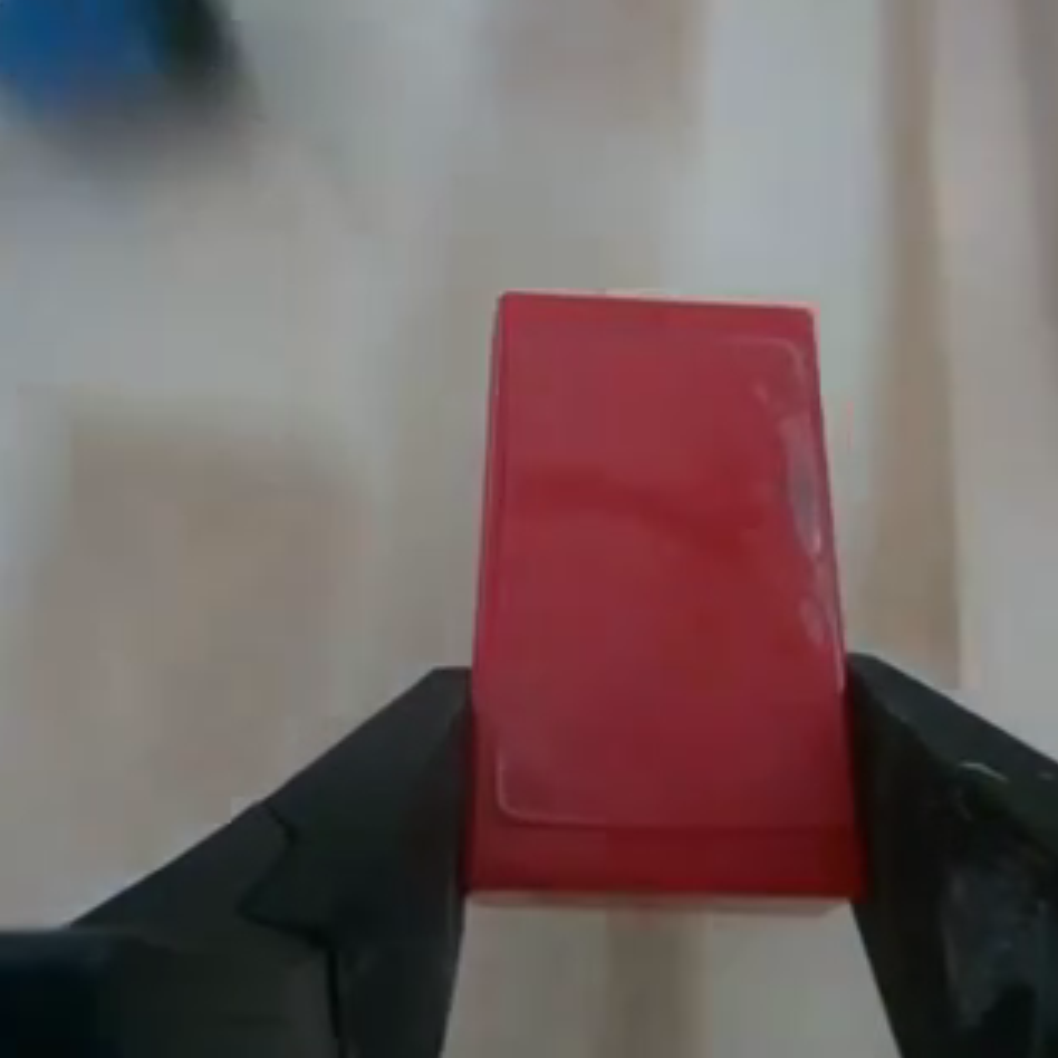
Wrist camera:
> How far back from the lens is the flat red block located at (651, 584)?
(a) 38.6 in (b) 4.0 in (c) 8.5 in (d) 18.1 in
b
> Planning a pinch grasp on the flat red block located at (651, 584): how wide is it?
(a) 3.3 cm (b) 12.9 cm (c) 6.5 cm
a
